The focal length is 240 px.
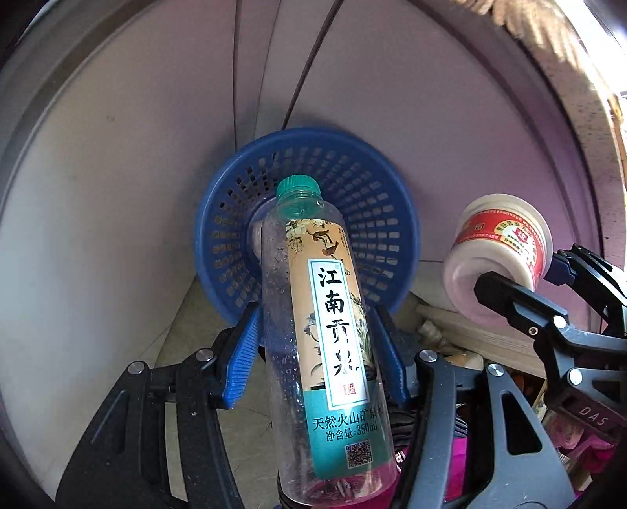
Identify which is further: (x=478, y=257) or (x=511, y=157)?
(x=511, y=157)

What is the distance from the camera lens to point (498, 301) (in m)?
0.09

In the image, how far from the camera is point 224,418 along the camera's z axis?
28.76 inches

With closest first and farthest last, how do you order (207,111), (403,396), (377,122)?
(403,396) → (207,111) → (377,122)

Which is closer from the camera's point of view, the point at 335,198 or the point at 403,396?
the point at 403,396

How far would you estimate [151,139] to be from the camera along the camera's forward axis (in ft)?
0.40

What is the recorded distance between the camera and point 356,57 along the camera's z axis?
146 millimetres

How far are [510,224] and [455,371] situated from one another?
0.08 metres

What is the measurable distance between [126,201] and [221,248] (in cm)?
15.9

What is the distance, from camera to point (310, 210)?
0.13m

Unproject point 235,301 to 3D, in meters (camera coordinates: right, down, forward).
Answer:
(-0.091, 0.055, 0.270)

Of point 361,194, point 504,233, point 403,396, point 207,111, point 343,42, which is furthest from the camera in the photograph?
point 361,194

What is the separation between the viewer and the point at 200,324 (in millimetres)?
718

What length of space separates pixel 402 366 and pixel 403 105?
0.661 ft

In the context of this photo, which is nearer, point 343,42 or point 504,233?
point 504,233

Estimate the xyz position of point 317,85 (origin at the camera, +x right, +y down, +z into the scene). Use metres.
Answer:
(0.004, -0.169, 0.200)

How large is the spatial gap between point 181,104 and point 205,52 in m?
0.04

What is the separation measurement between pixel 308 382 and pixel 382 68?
21.3 cm

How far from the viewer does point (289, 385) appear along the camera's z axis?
8.6 cm

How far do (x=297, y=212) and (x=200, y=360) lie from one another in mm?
86

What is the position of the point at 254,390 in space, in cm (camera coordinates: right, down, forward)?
(-21.4, 49.9, 76.7)

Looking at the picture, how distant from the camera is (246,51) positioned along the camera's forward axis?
0.14 metres

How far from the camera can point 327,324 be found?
94 mm
